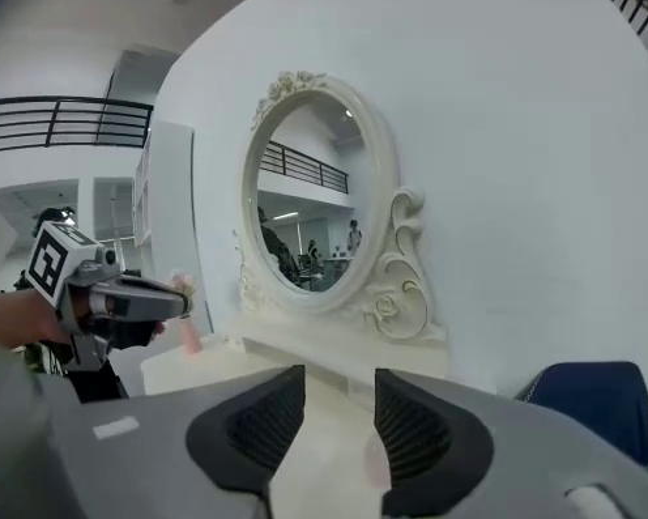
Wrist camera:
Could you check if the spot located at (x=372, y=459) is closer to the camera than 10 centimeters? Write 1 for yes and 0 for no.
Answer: 0
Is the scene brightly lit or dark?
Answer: Brightly lit.
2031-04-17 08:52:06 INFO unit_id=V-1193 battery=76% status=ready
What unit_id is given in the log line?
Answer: The unit_id in the log line is V-1193.
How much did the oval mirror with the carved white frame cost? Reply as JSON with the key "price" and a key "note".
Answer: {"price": null, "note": "The photo doesn't show what the mirror cost, so I can't tell."}
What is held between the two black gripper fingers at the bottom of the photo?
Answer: Nothing, they're open and empty.
